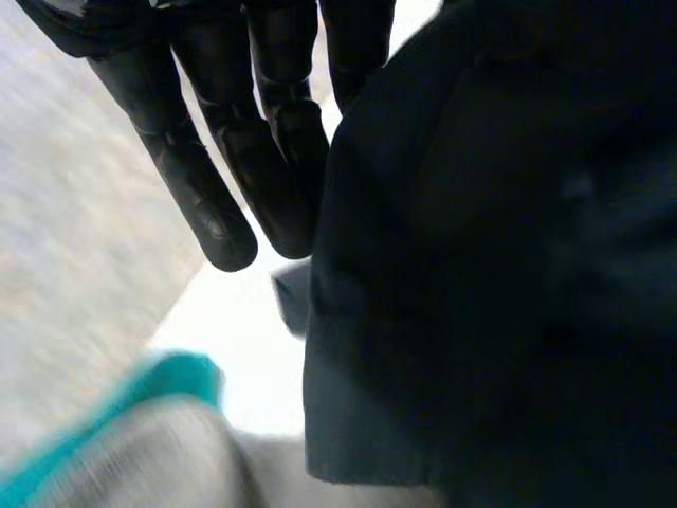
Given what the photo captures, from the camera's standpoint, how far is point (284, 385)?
0.815ft

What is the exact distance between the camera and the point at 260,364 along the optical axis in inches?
11.27

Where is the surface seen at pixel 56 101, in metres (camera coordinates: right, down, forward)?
(-0.317, -0.176, 0.461)

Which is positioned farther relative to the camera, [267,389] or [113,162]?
[113,162]

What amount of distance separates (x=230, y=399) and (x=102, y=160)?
1.187ft

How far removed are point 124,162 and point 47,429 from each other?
33.4 centimetres

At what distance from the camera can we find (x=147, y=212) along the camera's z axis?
52.3cm

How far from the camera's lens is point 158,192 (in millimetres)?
526

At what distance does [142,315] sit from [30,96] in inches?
10.91

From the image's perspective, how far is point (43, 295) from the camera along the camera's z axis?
0.476 metres

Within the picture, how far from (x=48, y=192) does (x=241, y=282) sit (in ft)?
0.856

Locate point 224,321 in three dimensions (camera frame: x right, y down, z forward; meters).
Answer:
(-0.105, 0.058, 0.379)

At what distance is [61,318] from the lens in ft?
1.600

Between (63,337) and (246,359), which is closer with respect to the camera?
(246,359)

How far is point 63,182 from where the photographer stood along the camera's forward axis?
47.4 centimetres

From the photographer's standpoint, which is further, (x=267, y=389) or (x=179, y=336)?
(x=179, y=336)

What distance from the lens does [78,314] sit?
0.496 m

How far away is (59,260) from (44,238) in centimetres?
2.9

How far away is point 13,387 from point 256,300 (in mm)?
343

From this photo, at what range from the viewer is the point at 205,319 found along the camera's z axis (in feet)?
1.383

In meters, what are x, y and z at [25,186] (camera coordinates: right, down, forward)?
(-0.348, -0.079, 0.456)
